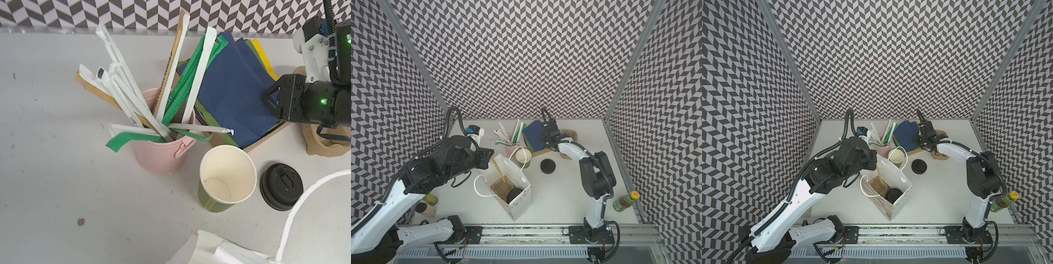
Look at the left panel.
Q1. what is distance of pixel [38, 46] to the camera
(Unit: metres)
A1. approximately 0.568 metres

Q2. Which one is more distant from the lens: pixel [304, 150] or the pink straw cup at [160, 153]?
A2. pixel [304, 150]

Q3. What's the camera depth reading for pixel [290, 35] in metres?
A3. approximately 0.722 metres

Q4. What's the depth of pixel [284, 36] in this frame in metres?
A4. approximately 0.722 metres

Q5. Along the viewing direction, how far away is pixel [40, 23] in metres?
A5. approximately 0.586 metres

Q6. Next, the distance between the pink straw cup at [160, 153] and pixel [38, 46]. (Unit: metres)
A6. approximately 0.348 metres

